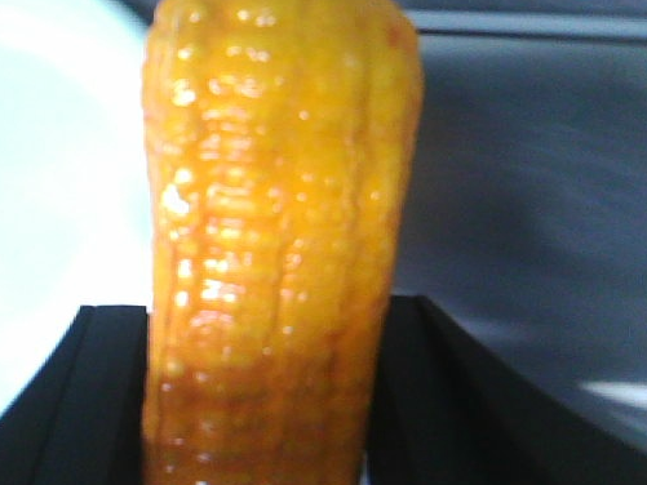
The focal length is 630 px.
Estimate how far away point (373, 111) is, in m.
0.087
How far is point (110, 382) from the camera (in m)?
0.086
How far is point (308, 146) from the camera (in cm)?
8.4
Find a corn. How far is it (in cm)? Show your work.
Position in the image: (283, 72)
Edge pixels: (153, 216), (399, 216)
Apparent size = 399 − 153 = 246 px
Actual size ≈ 3.5 cm
Depth = focal length × actual size ÷ apparent size = 630 × 3.5 ÷ 246 = 9.0 cm
